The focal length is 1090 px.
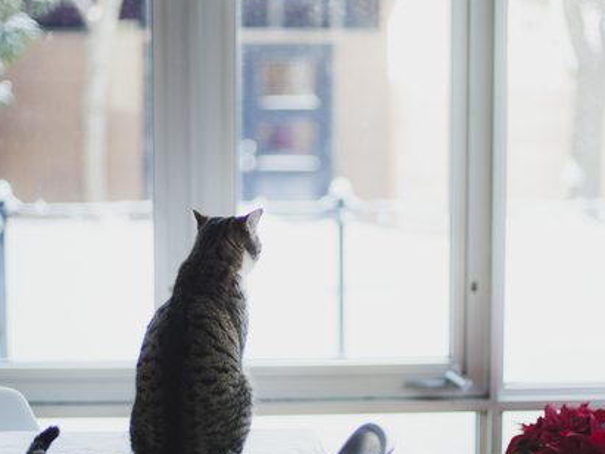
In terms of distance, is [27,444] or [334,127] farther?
[334,127]

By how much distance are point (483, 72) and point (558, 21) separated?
0.85ft

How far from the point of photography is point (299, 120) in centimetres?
293

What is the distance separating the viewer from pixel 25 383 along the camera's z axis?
2897 millimetres

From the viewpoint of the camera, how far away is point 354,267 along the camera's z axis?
9.72ft

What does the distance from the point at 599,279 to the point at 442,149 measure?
0.57m

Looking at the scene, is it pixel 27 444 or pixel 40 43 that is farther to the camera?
pixel 40 43

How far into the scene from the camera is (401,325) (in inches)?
117

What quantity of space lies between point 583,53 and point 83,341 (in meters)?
1.56

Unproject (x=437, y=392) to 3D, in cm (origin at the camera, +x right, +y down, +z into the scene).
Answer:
(37, 45, 292)

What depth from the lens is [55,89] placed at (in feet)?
9.53

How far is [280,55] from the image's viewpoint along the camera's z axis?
9.55 ft

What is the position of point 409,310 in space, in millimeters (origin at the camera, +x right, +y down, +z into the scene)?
(295, 228, 2975)

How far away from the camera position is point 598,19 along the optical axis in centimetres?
293

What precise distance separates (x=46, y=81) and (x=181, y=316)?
1070 mm

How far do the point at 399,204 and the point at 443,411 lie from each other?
58 centimetres

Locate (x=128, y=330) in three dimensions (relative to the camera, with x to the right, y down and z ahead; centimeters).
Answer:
(-47, 28, 294)

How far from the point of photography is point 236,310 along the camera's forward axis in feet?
7.29

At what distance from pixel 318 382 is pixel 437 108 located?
0.81 meters

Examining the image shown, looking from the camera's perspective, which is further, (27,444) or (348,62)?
(348,62)

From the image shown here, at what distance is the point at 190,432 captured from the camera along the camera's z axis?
203 cm
